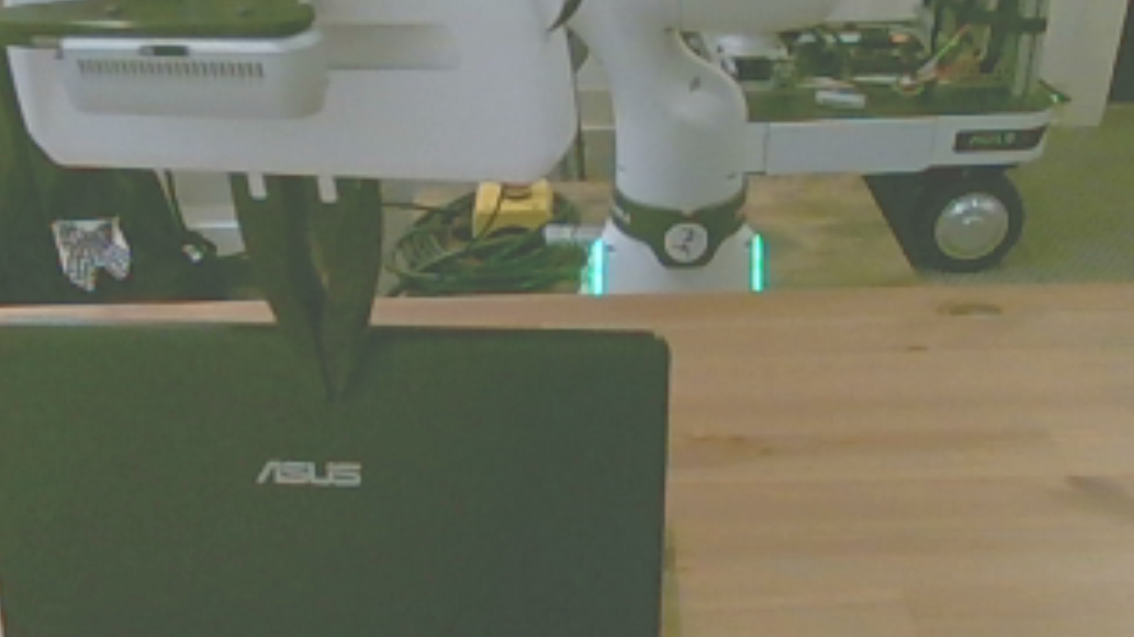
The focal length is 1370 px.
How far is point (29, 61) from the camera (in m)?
0.478
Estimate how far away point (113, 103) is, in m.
0.482
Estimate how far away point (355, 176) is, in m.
0.476
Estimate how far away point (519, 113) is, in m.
0.437
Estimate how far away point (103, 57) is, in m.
0.475
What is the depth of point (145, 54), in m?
0.470
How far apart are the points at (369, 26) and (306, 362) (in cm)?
14.1
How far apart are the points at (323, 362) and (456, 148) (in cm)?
11.7
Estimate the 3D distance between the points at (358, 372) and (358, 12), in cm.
14.9
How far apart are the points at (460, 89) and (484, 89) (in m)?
0.008
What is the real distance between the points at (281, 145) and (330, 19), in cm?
4.9
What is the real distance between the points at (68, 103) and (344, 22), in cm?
11.4
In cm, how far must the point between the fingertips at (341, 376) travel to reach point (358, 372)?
1.1
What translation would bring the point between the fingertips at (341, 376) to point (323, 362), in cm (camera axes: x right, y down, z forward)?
-0.6, -0.5, -1.2
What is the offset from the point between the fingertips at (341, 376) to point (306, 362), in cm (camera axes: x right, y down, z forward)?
-1.2, -0.5, -1.3
